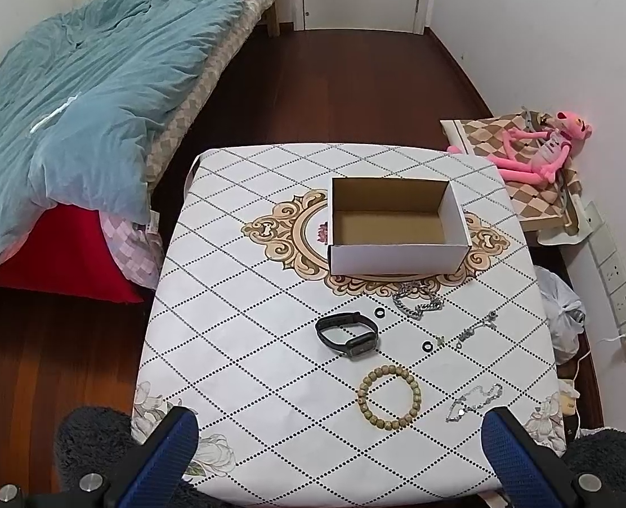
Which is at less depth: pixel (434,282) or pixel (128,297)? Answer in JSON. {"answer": "pixel (434,282)"}
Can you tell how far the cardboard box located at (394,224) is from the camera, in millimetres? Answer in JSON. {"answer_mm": 510}
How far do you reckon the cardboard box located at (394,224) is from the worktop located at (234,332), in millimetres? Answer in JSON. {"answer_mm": 278}
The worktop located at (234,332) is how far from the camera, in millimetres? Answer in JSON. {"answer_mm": 426}
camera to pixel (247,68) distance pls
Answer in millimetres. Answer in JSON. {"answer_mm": 1799}
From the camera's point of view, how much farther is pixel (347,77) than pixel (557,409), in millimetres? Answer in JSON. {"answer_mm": 1334}
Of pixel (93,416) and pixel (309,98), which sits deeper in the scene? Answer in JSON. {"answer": "pixel (309,98)"}
